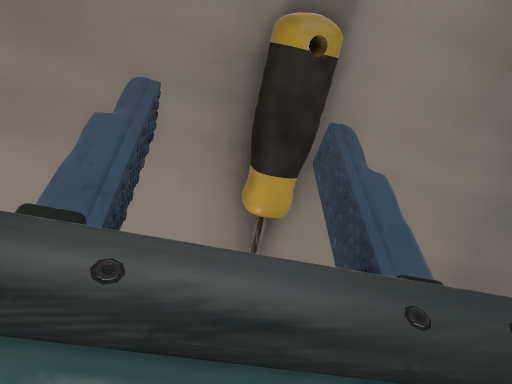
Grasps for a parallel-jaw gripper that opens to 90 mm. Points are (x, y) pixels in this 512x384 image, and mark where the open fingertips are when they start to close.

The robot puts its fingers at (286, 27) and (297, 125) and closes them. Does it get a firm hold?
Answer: No

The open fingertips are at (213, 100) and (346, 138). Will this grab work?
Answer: Yes

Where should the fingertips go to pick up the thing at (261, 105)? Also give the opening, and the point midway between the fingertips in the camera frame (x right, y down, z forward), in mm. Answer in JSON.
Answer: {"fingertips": [[232, 109], [331, 130]], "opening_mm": 54, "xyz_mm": [14, -38, 211]}

